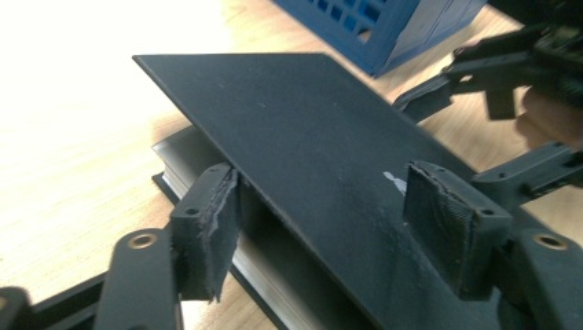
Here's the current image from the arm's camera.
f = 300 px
- How much farther from the viewer is the surface at [234, 19] than the surface at [304, 145]?
- ~15.4 cm.
- Measure how far the surface at [184, 245] and the surface at [553, 256] are from each other.
- ~7.6 cm.
- Camera-to-surface at [263, 228] range?
- ~12.7 cm.
- Estimate the camera's range to the surface at [553, 256].
- ~5.6 cm.
- which is nearer, the surface at [294, 219] or the surface at [184, 245]
- The surface at [184, 245].
- depth from camera for the surface at [195, 208]
- ~7.1 cm.
